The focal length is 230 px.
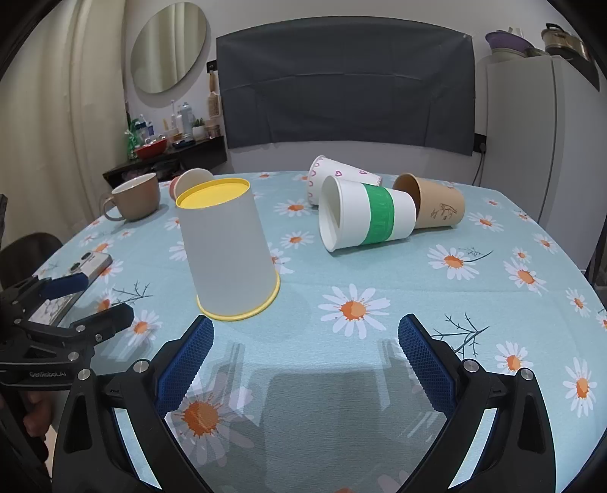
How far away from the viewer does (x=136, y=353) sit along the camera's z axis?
0.137 meters

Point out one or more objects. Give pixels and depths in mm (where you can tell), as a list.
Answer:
- heart-print cup [337,175]
- brown kraft cup [436,206]: 231 mm
- green band [380,214]

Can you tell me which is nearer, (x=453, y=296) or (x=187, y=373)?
(x=187, y=373)

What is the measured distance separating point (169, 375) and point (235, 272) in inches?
3.73

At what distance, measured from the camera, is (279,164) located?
1.028m

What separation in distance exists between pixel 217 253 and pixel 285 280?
0.078 m

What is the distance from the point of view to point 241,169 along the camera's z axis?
1.086 metres

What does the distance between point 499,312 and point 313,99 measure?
38.57 inches

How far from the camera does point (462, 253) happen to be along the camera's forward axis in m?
0.221

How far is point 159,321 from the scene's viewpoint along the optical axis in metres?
0.166

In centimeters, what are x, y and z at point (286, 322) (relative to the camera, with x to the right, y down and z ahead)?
(-1.2, 5.2, 16.7)

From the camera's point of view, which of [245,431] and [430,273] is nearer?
[245,431]

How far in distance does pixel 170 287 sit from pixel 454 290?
26.9 centimetres

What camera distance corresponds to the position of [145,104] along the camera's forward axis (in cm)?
91.6

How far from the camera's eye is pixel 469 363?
0.060 metres

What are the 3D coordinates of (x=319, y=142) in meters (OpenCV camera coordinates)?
(0.073, -0.476, 0.935)

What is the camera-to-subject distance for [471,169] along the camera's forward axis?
0.820m

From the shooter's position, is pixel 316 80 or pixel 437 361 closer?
pixel 437 361
